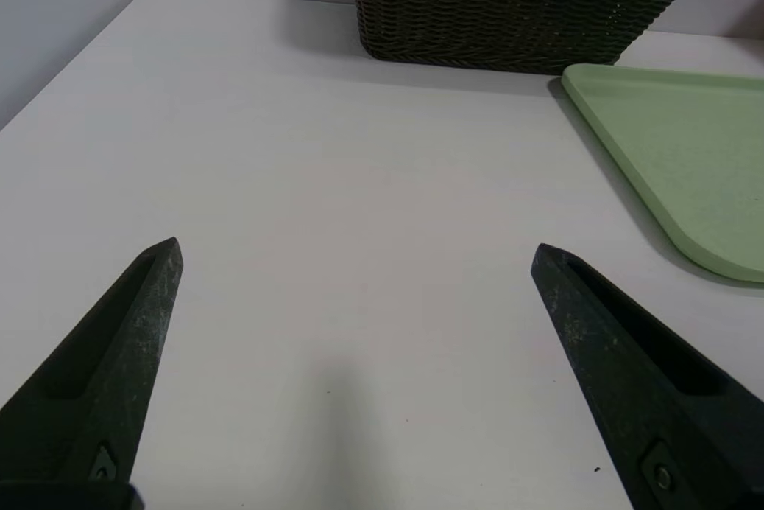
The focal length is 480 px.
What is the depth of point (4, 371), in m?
0.19
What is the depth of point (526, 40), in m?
0.41
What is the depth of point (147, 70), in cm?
39.5
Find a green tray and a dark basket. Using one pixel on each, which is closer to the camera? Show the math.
Green tray: pixel (697, 147), depth: about 35.4 cm
Dark basket: pixel (504, 33), depth: about 40.8 cm
Depths: 35.4 < 40.8
Closer: green tray
